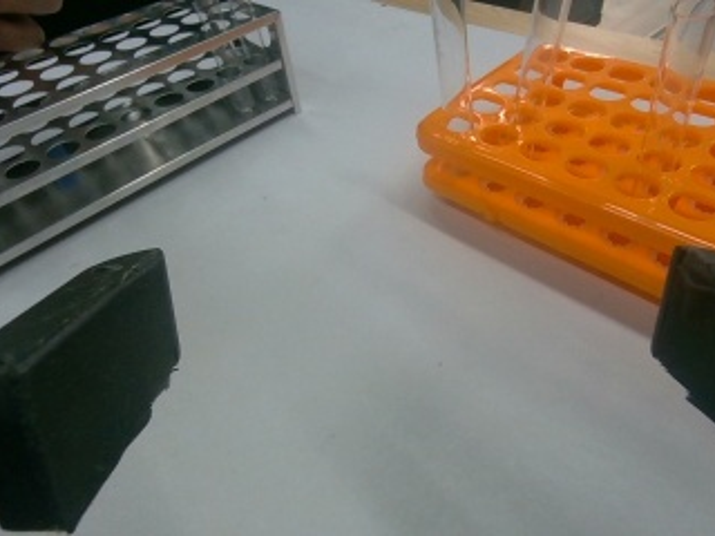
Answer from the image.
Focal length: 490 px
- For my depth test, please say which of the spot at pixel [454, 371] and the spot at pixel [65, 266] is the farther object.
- the spot at pixel [65, 266]
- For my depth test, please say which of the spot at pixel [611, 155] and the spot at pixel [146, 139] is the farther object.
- the spot at pixel [146, 139]
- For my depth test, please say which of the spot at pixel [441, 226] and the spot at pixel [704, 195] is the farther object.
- the spot at pixel [441, 226]
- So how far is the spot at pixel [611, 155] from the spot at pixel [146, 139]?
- 0.268 meters
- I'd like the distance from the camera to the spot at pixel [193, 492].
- 0.181 meters
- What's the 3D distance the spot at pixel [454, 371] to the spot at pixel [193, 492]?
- 0.110 meters
